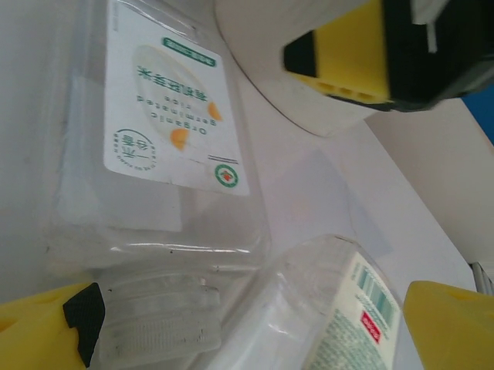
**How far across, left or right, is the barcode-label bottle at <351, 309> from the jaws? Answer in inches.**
1.5 in right

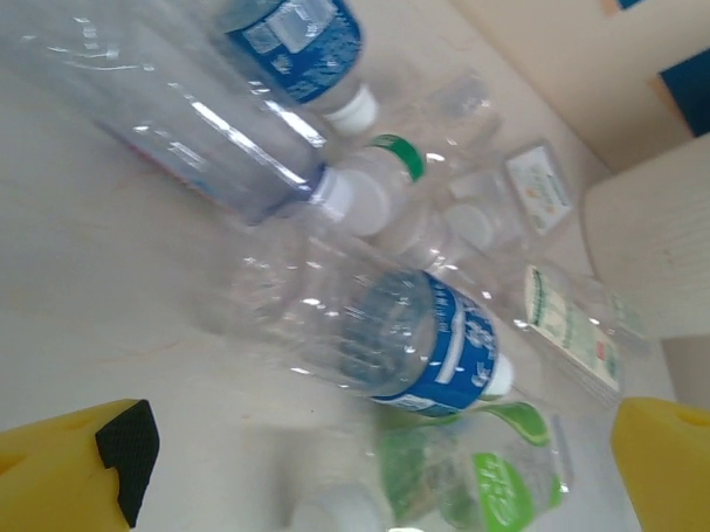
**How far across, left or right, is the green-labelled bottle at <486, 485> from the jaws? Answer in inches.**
1.7 in right

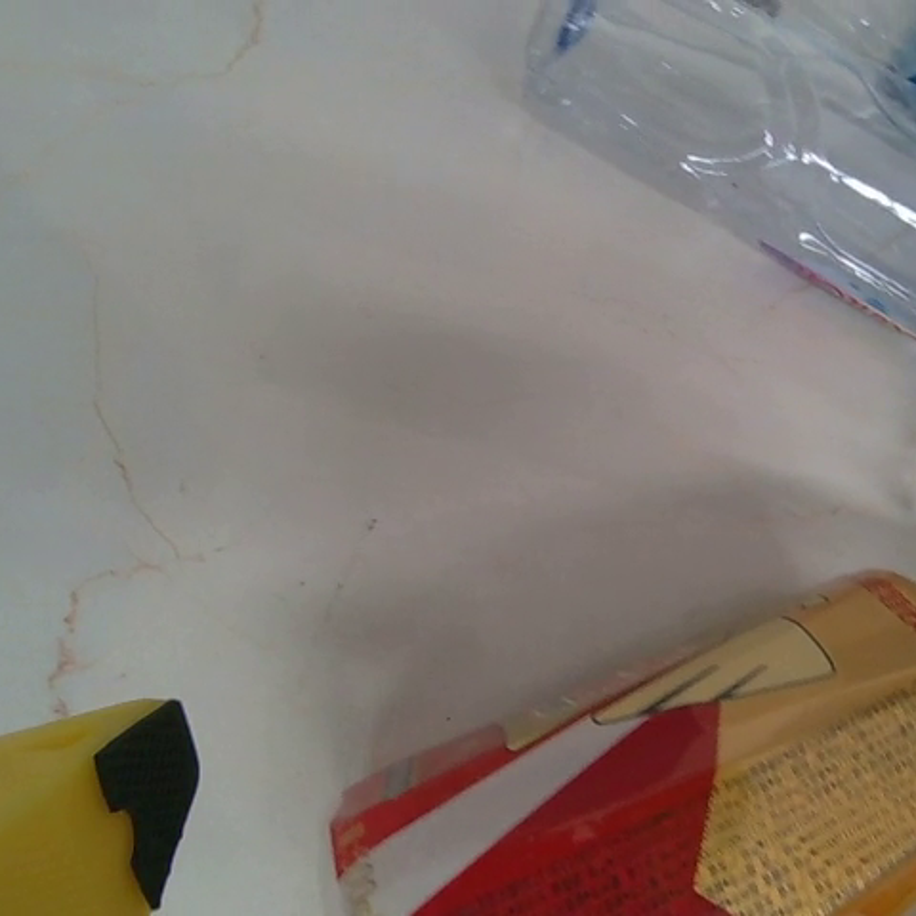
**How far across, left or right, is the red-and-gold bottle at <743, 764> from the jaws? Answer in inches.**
1.3 in right

